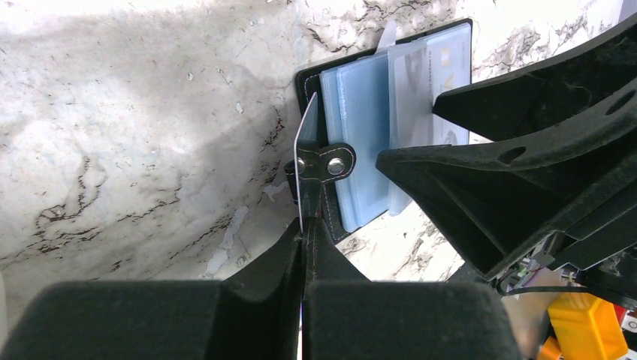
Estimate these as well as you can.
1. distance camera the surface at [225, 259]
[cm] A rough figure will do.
16 centimeters.
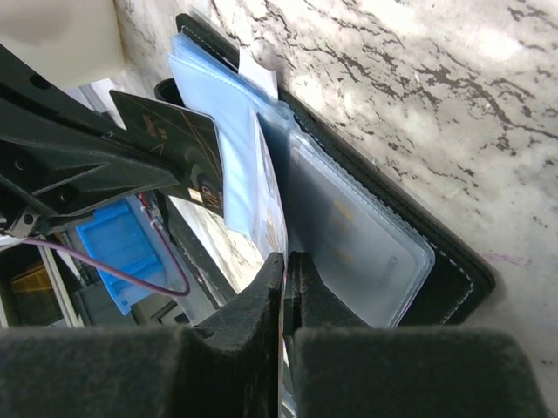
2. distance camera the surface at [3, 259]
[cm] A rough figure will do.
258 centimeters.
